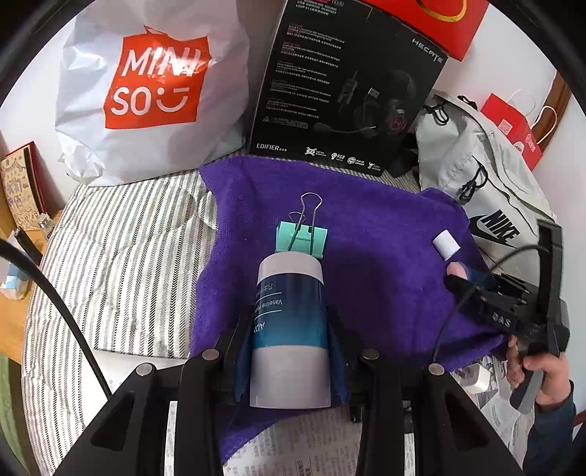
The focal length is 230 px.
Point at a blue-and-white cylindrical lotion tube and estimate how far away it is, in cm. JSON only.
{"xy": [289, 369], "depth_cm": 8.0}
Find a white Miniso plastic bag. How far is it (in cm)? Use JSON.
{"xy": [153, 98], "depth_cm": 11.7}
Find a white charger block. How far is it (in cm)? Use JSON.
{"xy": [444, 242], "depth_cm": 23.7}
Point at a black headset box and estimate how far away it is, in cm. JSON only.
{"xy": [351, 76], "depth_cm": 18.7}
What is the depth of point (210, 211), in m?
0.204
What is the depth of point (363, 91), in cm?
20.4
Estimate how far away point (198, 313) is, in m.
0.119
